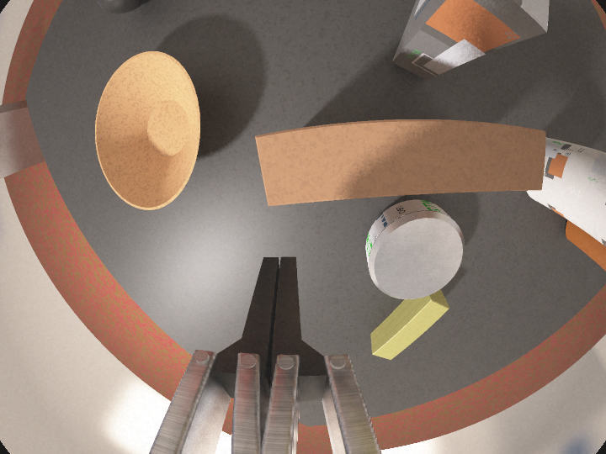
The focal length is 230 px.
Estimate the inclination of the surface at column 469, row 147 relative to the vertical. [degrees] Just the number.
90
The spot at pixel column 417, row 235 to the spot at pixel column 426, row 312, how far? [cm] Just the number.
8.7
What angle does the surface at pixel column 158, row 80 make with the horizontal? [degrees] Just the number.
46
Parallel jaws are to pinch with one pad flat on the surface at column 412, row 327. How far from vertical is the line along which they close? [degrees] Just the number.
0
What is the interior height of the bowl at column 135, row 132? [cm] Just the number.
4.2
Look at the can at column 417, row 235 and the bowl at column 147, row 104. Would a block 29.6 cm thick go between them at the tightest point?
No.
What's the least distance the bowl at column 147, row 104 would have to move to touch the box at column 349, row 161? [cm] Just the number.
6.2
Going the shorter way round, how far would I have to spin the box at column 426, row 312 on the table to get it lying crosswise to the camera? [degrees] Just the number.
65
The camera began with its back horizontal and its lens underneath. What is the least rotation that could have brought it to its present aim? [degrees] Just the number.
26
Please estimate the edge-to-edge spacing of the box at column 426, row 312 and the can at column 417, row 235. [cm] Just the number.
0.5
